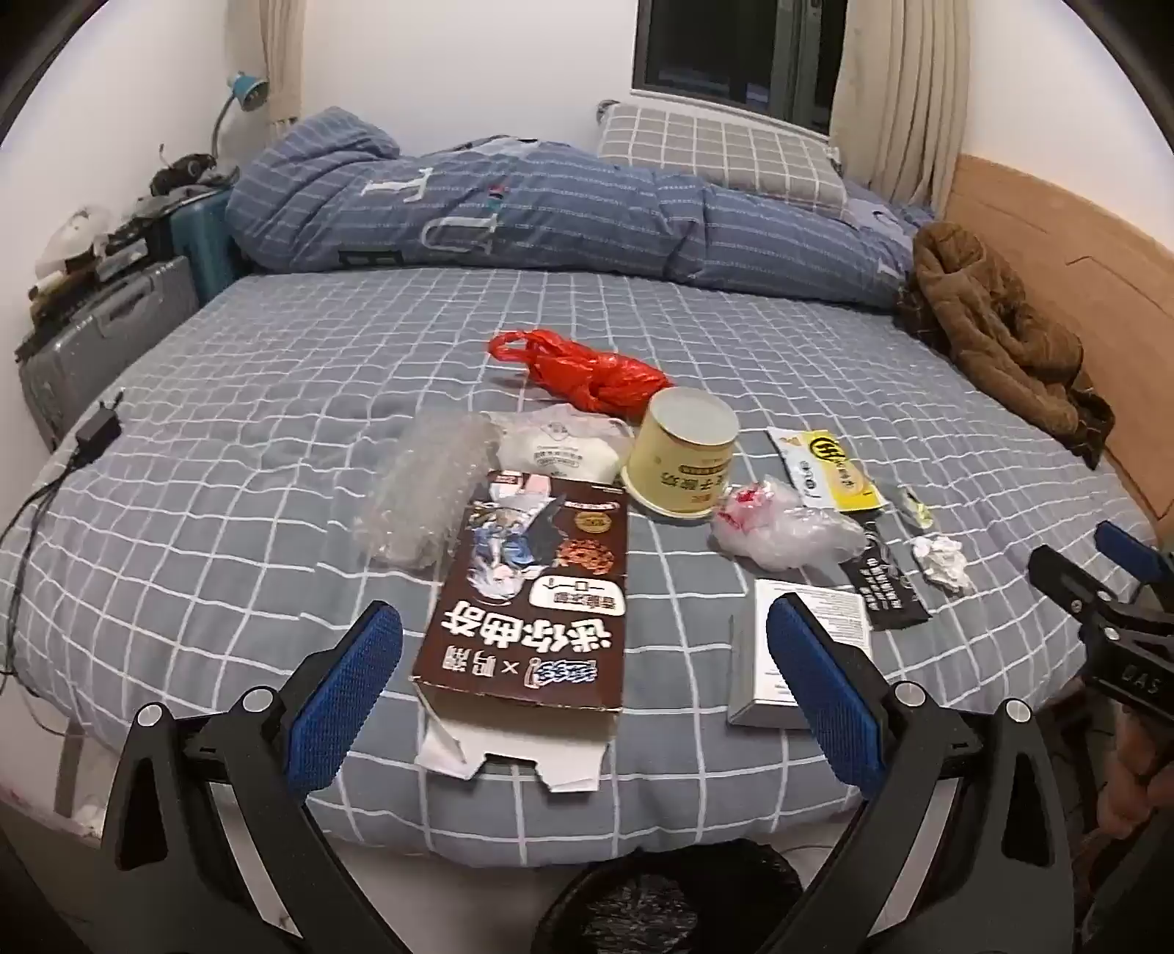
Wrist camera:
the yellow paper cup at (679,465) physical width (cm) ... 6.7
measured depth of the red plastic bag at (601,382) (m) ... 0.387
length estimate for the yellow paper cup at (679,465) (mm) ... 95
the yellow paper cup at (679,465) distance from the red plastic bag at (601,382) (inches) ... 5.0
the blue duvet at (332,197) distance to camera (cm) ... 71.9
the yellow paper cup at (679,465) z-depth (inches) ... 11.6
